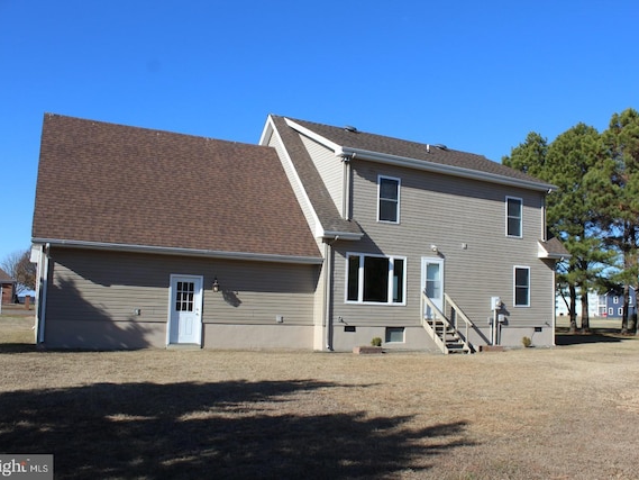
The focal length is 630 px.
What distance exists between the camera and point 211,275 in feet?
56.8

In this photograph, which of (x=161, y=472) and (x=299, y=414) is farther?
(x=299, y=414)

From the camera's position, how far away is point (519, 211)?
22.1m

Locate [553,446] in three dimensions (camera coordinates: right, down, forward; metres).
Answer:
(2.58, 2.29, 6.95)

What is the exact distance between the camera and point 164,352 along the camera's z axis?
50.9ft

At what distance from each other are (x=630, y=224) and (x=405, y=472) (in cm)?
2912

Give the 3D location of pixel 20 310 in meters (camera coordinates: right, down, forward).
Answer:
(-19.87, 4.71, 42.65)

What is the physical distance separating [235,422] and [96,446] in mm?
1766

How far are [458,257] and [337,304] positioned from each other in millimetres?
4830

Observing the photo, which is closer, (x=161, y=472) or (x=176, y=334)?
(x=161, y=472)

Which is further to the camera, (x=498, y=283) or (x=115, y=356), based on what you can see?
(x=498, y=283)

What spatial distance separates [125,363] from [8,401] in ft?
14.9

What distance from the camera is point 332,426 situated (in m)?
7.52

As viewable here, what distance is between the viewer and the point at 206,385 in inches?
407

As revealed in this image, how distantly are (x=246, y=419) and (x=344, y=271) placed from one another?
10680 millimetres

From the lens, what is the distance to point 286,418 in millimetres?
7903

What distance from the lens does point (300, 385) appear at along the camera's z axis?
10.7 metres

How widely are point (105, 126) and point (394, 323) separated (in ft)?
35.6

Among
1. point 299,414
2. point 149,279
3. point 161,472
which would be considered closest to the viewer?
point 161,472

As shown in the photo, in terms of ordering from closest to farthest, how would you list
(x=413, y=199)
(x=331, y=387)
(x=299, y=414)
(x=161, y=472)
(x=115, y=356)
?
(x=161, y=472) → (x=299, y=414) → (x=331, y=387) → (x=115, y=356) → (x=413, y=199)

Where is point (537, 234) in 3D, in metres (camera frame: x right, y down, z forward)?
(7.76, -0.20, 22.38)

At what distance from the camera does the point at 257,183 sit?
20.1 m

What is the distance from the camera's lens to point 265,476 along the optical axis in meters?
5.58
